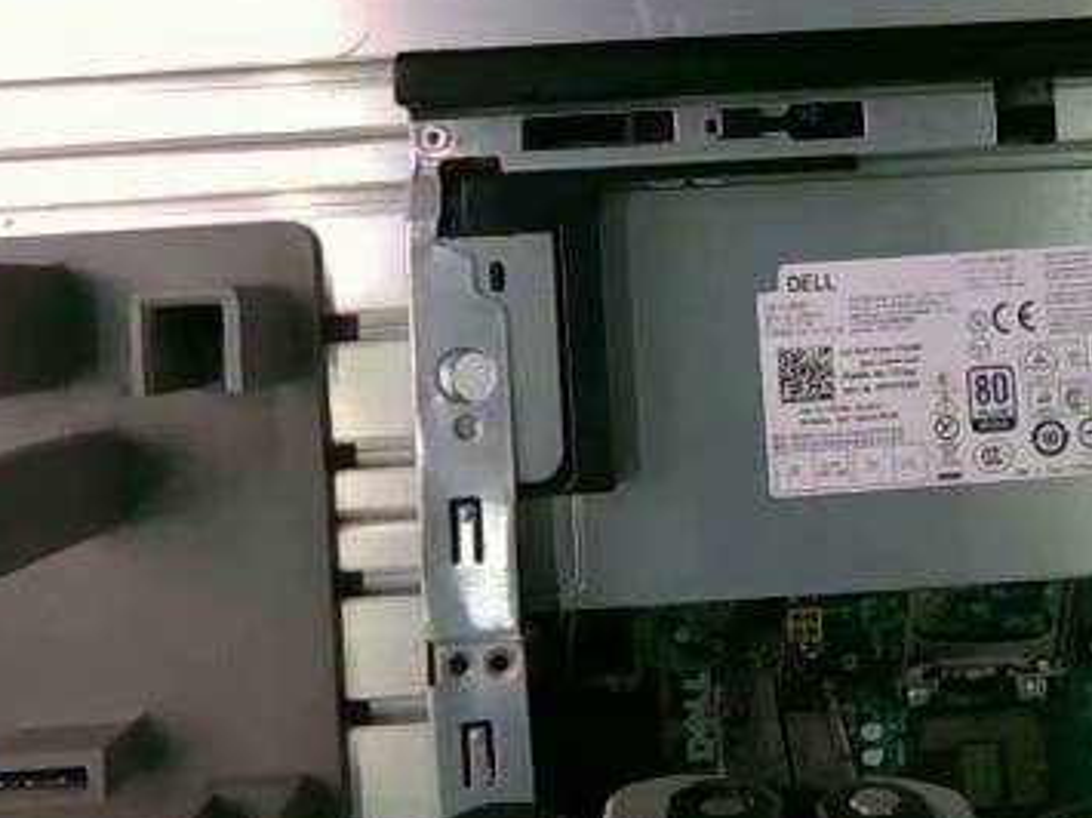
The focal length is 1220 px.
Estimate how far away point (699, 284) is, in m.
0.224
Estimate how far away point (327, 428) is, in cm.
37.7
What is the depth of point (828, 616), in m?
0.358
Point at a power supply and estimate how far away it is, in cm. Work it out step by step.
Location: (921, 379)
Edges: (871, 157), (900, 587)
Apparent size = sqrt((900 - 871)^2 + (587 - 157)^2) = 431 px
Actual size ≈ 7.9 cm
Depth = focal length * actual size / apparent size = 1220 * 7.9 / 431 = 22.4 cm
